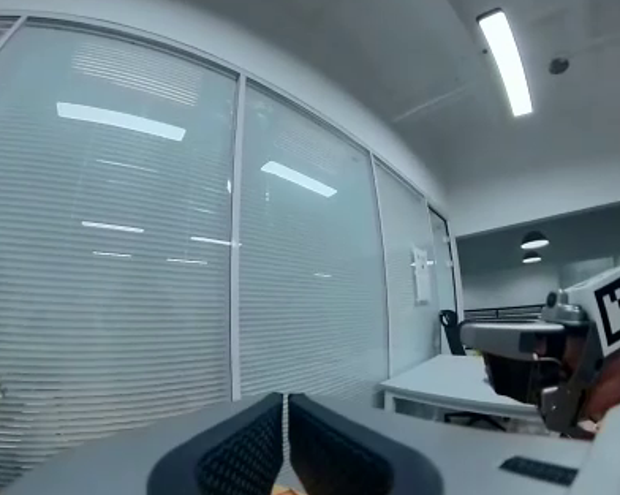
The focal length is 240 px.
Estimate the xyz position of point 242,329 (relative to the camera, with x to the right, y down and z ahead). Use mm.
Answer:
(-243, 300, 813)

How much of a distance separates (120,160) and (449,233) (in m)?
3.697

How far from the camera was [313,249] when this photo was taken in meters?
1.165

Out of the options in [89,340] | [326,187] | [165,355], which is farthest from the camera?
[326,187]

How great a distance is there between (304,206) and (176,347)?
850mm

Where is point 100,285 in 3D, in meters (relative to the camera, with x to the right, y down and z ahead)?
(-0.601, 0.094, 0.529)

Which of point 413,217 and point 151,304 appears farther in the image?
point 413,217

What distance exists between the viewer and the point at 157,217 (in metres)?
0.695

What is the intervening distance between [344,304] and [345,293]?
2.46 inches

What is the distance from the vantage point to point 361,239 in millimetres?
1482

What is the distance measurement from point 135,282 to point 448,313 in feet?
8.392

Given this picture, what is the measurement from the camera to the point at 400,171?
2.181 meters

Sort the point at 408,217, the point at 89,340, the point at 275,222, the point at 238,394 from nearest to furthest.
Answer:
1. the point at 89,340
2. the point at 238,394
3. the point at 275,222
4. the point at 408,217

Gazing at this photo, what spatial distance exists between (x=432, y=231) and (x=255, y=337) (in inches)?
99.14

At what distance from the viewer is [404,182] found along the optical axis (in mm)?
2258

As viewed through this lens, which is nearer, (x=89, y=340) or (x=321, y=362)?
(x=89, y=340)

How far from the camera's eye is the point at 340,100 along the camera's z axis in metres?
1.793

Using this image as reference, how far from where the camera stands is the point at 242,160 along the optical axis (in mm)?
993

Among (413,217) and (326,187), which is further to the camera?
(413,217)

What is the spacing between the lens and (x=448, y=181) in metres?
3.532

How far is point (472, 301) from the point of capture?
4.386 metres

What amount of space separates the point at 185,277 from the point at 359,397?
3.713 ft

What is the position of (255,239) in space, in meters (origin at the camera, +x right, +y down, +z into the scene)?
(-0.217, -0.034, 0.943)
